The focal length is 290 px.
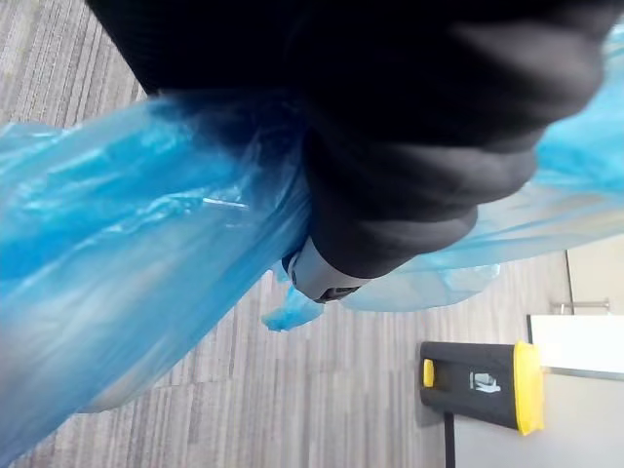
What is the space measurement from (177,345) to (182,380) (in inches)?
29.88

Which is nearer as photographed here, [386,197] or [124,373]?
[386,197]

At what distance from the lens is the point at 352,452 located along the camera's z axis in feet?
3.322

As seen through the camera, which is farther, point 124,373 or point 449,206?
point 124,373

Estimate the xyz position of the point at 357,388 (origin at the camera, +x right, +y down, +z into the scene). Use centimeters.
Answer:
(13.4, 51.3, 104.3)

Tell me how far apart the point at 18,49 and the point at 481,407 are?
1.763 meters

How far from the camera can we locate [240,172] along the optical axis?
3.50 inches

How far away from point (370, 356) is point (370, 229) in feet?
3.690

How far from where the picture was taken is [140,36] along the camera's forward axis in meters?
0.061

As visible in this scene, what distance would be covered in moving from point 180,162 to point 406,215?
63mm

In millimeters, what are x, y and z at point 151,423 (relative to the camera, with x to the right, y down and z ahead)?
(-384, 415, 683)

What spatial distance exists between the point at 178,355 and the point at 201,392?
2.560 feet

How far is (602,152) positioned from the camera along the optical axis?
0.277 ft

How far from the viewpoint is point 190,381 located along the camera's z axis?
74.9cm

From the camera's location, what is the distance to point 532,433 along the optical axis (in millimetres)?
1353

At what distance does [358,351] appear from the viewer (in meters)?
1.059

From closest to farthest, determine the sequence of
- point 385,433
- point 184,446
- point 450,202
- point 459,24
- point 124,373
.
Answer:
1. point 459,24
2. point 450,202
3. point 124,373
4. point 184,446
5. point 385,433

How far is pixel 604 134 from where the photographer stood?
8.3 centimetres

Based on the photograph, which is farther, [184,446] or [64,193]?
[184,446]

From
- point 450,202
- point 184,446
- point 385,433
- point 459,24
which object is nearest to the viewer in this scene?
point 459,24

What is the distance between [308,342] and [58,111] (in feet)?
2.709

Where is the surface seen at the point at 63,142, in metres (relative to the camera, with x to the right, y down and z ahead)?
(-0.064, -0.025, 0.075)

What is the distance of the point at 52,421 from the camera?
0.281 feet
